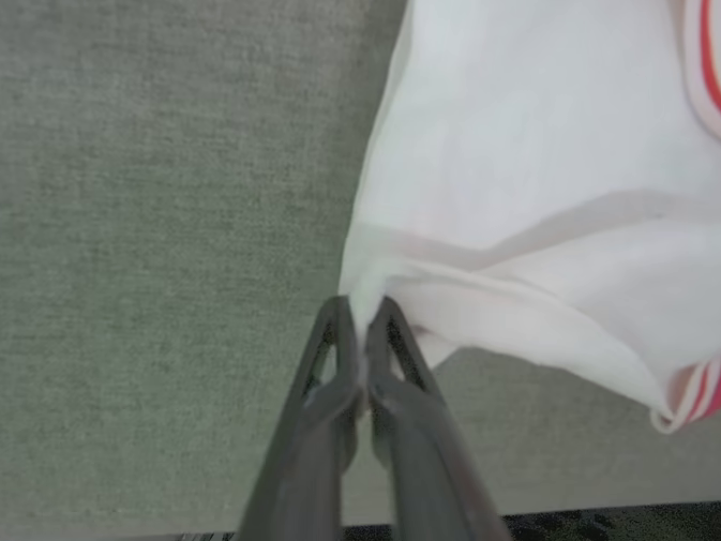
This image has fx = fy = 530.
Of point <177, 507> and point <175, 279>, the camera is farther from point <177, 507>.
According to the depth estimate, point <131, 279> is 12 cm from the camera.
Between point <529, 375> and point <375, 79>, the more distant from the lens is point <529, 375>.
